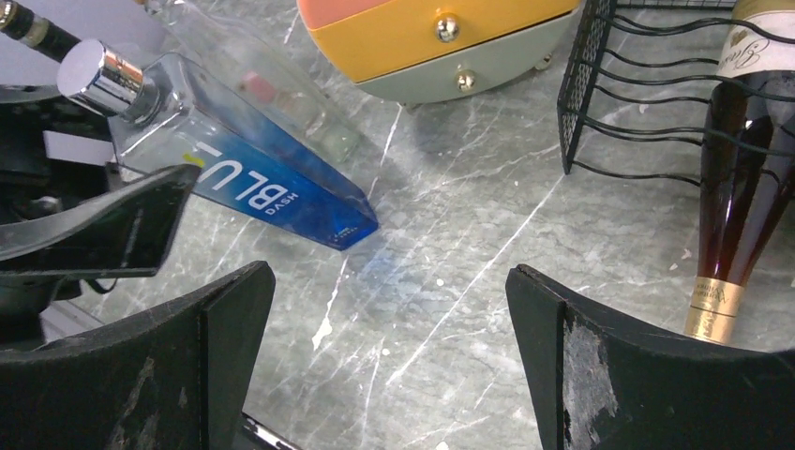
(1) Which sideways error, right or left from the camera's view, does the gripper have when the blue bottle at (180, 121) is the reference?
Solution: Right
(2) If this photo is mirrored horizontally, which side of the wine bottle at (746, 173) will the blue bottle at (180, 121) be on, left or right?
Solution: Right
